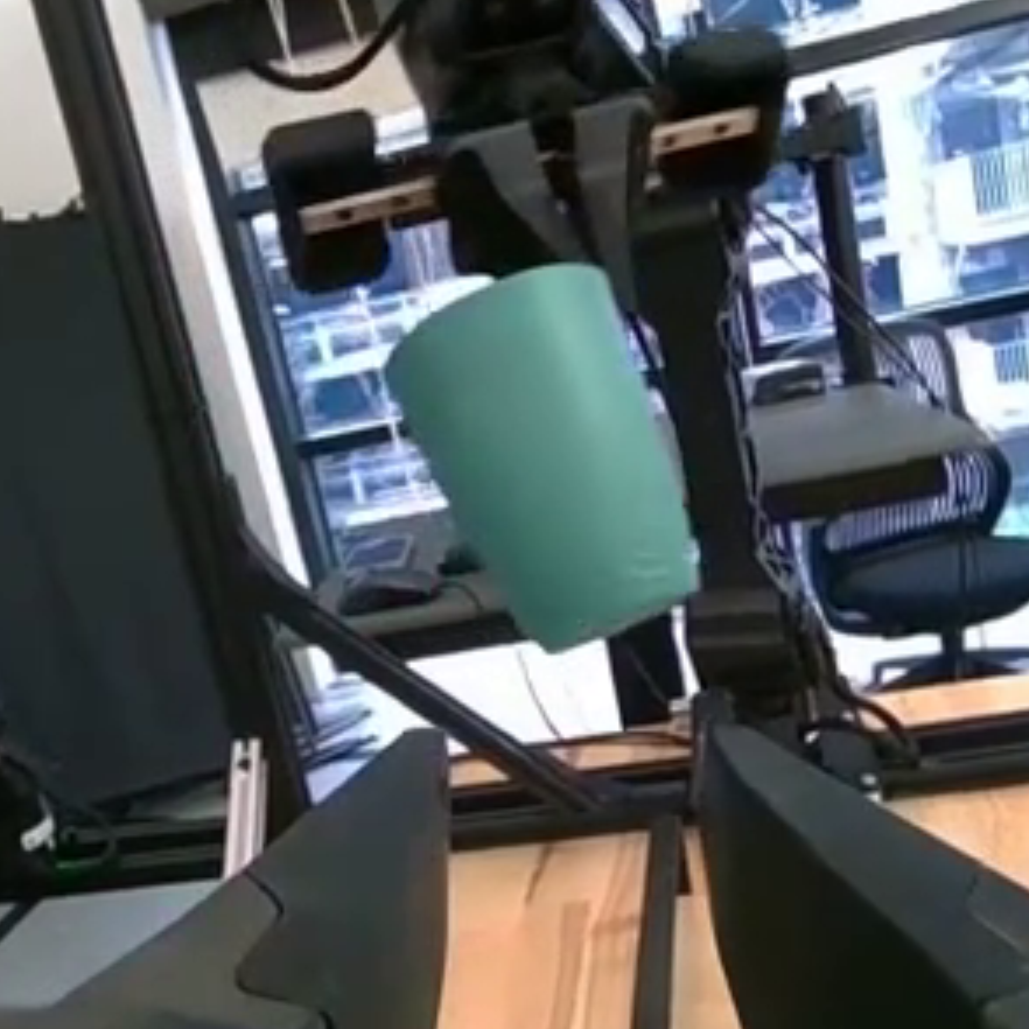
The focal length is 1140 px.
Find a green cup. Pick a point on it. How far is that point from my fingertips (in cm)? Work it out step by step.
Where the fingertips would meet: at (593, 774), depth ≈ 10.9 cm
Green cup: at (516, 386), depth ≈ 32.8 cm
Forward = object depth - fingertip depth = 32.8 - 10.9 = 21.9 cm
Right of the fingertips ≈ -0.1 cm
Down from the fingertips ≈ -7.4 cm
Total distance = √(forward² + right² + down²) = √(21.9² + (-0.1)² + (-7.4)²) = 23.1 cm
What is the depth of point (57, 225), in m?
3.52
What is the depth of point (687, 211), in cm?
40.7
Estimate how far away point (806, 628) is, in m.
0.75
